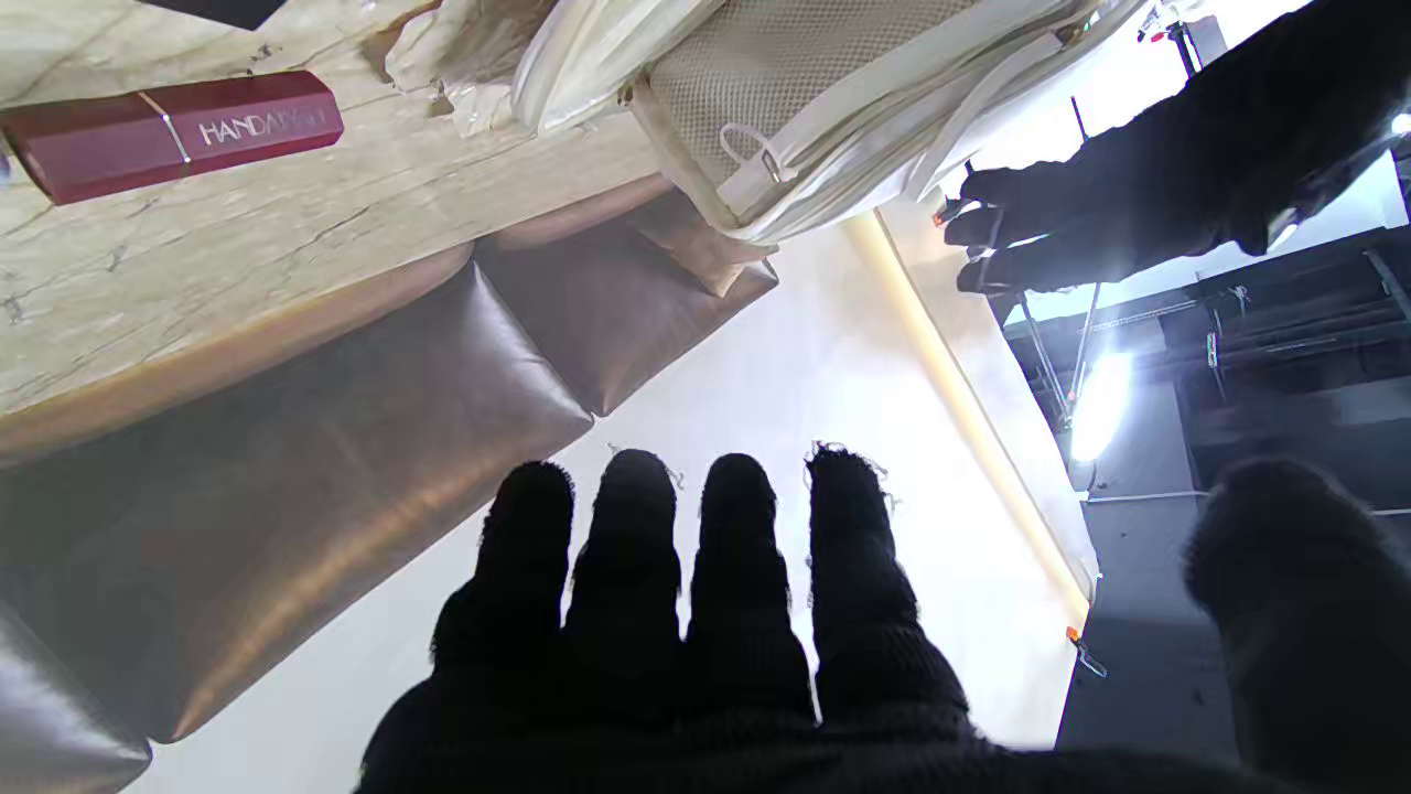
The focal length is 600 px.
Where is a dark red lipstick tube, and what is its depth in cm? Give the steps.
Pixel: (167, 133)
Opposite edges: (166, 88), (178, 178)
Span in pixels = sqrt((178 - 166)^2 + (178 - 88)^2) = 91 px
Real span ≈ 2.6 cm
Depth = focal length * real span / span in pixels = 600 * 2.6 / 91 = 17.1 cm
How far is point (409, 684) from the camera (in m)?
0.446
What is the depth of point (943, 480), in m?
1.058
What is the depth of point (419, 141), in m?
0.313
